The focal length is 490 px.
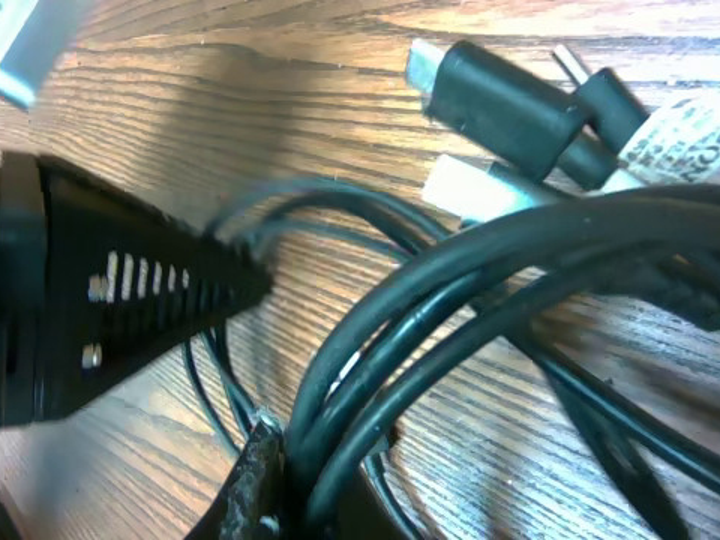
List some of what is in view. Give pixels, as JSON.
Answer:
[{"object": "black plug", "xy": [495, 102]}, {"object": "white label", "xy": [684, 143]}]

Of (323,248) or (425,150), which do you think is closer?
(425,150)

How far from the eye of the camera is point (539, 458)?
12.3cm

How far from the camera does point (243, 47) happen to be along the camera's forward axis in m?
0.18

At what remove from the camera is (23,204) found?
0.316 feet

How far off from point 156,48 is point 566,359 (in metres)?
0.22

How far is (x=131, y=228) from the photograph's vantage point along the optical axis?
0.13 m

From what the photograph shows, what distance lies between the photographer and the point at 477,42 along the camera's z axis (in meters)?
0.13

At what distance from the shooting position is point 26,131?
1.073ft

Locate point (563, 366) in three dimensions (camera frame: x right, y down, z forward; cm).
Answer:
(4.5, 2.2, 11.4)

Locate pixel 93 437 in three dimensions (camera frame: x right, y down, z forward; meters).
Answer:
(-0.157, 0.099, 0.272)

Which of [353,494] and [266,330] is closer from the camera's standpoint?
[353,494]

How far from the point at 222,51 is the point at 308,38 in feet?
0.16

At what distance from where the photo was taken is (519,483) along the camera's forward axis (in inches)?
4.97

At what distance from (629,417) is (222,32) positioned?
18.9 centimetres

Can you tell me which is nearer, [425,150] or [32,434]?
[425,150]

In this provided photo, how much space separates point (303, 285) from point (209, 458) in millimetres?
95

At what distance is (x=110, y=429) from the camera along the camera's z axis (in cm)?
25.8
